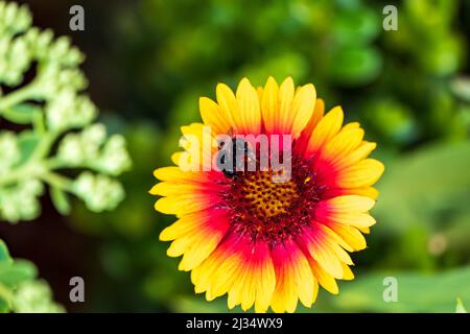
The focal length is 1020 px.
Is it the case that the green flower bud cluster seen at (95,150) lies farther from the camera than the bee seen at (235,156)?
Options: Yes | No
Yes

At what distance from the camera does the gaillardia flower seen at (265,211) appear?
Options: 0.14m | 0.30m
0.30m

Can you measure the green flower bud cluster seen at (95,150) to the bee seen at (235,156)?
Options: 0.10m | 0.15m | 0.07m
0.10m

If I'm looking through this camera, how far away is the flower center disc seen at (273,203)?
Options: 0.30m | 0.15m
0.30m

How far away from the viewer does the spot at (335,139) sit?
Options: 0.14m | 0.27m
0.27m

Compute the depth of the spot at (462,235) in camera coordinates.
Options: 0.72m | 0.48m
0.48m

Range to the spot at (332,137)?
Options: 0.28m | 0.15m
0.28m

